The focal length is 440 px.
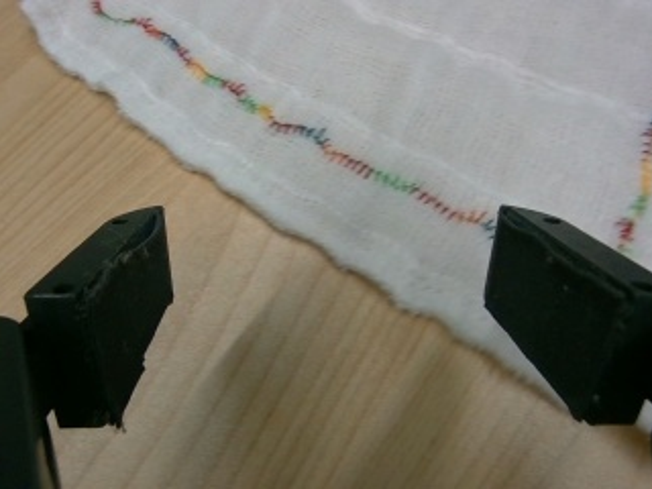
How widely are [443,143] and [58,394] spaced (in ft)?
0.41

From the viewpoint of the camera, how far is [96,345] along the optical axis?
67 millimetres

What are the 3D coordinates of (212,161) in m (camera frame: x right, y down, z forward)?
(-0.038, -0.028, 0.146)

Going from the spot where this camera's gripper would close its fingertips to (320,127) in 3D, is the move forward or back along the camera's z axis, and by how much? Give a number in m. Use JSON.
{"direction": "forward", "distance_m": 0.039}

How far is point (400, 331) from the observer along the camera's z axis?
4.73 inches

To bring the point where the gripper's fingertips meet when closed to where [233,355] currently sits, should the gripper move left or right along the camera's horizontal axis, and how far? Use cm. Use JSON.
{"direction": "left", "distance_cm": 2.8}

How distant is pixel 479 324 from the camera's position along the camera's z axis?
4.73 inches

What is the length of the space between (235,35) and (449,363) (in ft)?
0.47

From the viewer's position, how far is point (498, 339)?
118mm

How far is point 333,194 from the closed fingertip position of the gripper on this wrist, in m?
0.03

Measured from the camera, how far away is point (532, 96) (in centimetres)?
15.3

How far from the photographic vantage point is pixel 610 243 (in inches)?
5.07

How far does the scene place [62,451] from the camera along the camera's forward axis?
4.29 inches

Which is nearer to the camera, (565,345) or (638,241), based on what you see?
(565,345)

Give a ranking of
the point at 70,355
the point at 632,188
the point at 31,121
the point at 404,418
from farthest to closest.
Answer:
the point at 31,121, the point at 632,188, the point at 404,418, the point at 70,355

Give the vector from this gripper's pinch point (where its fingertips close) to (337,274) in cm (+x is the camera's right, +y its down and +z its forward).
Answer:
(0.0, 0.6, 1.6)

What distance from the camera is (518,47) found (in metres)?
0.16

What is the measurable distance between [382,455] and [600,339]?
0.188 ft

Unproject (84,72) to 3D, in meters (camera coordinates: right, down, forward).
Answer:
(-0.095, -0.067, 0.167)

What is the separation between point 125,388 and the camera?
76mm

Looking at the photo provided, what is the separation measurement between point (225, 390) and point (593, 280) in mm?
87

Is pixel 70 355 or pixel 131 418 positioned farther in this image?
pixel 131 418

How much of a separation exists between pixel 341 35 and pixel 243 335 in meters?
0.12

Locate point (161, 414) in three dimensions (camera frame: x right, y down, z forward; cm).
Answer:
(-4.3, 4.4, 11.2)

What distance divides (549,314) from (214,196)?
99 millimetres

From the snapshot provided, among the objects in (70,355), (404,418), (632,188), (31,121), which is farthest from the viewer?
(31,121)
